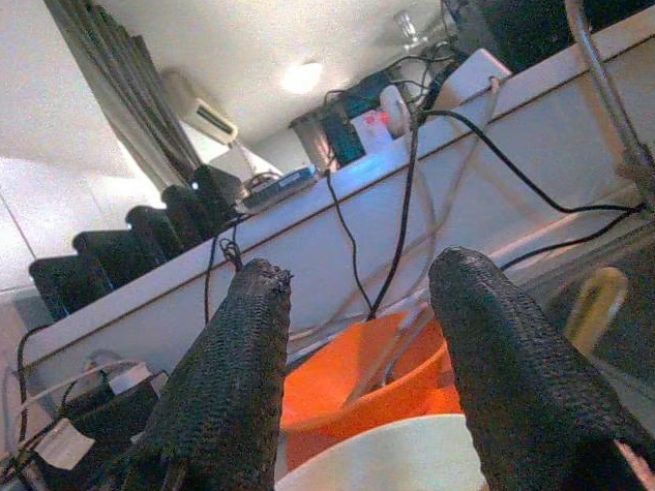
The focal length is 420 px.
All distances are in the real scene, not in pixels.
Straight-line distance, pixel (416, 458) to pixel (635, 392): 15.2 cm.
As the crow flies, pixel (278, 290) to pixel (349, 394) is 31.1 cm.
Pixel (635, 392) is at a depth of 24.2 cm.
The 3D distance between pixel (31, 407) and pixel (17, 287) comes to 20.9 cm.
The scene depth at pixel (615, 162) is 52.1 cm.
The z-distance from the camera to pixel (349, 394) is 37.2 cm.
